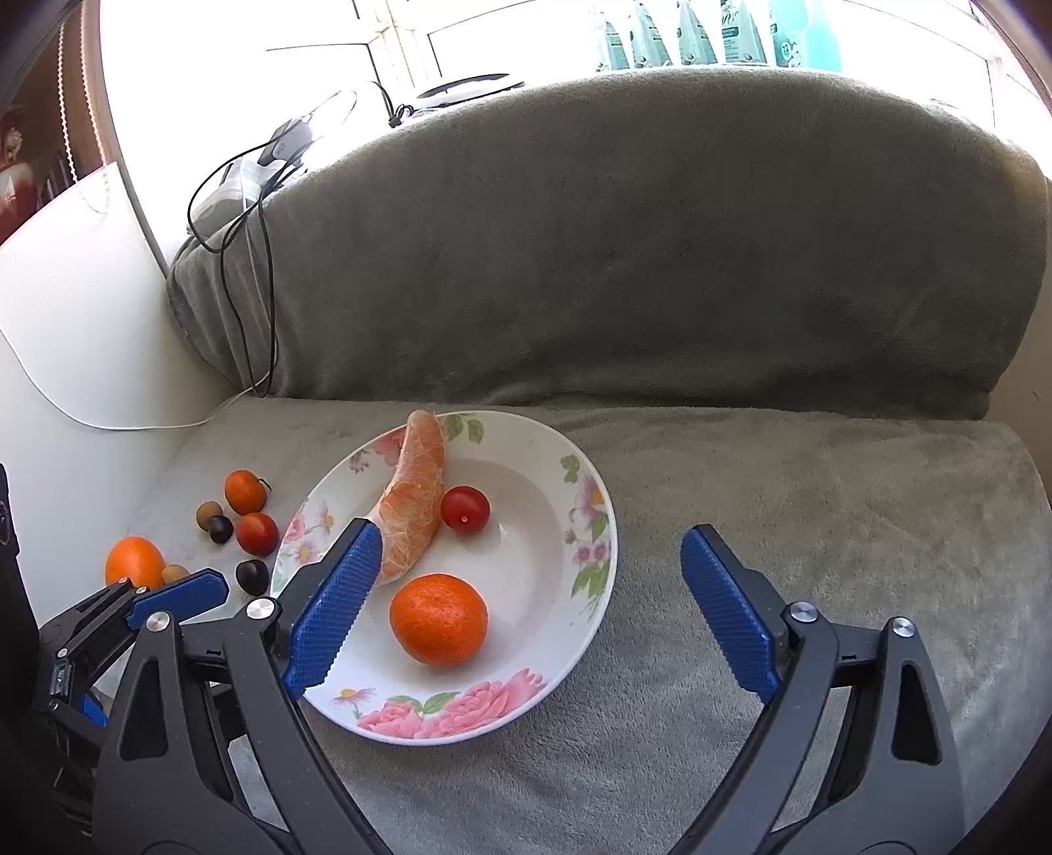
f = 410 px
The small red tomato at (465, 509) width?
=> 2.5 centimeters.
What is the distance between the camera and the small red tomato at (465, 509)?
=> 19.8 centimeters.
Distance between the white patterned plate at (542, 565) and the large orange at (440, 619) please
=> 5.4 centimeters.
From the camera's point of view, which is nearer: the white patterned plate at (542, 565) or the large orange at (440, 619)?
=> The large orange.
